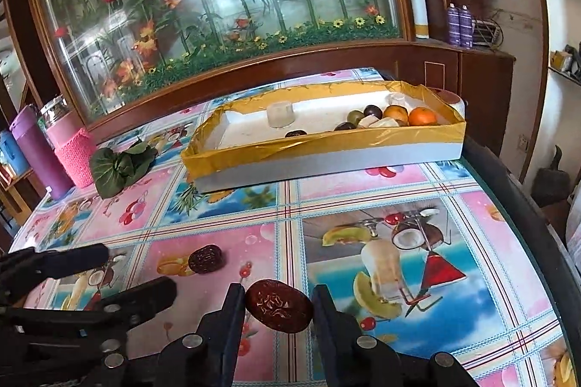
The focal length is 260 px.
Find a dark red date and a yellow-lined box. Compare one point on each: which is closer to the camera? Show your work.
Dark red date: pixel (280, 310), depth ≈ 11.1 cm
Yellow-lined box: pixel (323, 150), depth ≈ 22.8 cm
Compare the depths: 11.1 < 22.8
Closer: dark red date
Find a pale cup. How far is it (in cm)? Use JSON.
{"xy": [280, 115], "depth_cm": 34.6}
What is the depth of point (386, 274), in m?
0.163
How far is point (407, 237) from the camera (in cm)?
17.9
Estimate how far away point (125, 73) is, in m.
1.037
